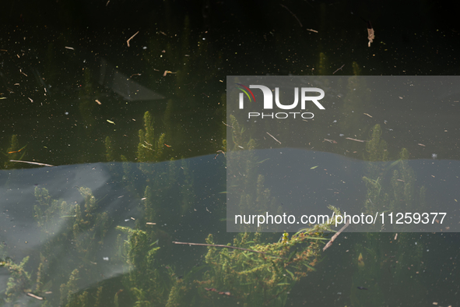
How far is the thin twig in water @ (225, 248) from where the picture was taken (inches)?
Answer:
Approximately 32.4 inches.
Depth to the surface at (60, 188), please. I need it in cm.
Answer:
About 83.6 centimeters from the camera.
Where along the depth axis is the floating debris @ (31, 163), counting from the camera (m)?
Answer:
The camera is 0.846 meters from the floating debris @ (31, 163).
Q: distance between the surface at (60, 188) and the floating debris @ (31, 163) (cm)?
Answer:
~10.4 centimeters
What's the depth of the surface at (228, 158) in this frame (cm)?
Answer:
Roughly 83.0 centimeters.
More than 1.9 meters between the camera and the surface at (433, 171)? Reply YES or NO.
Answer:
NO
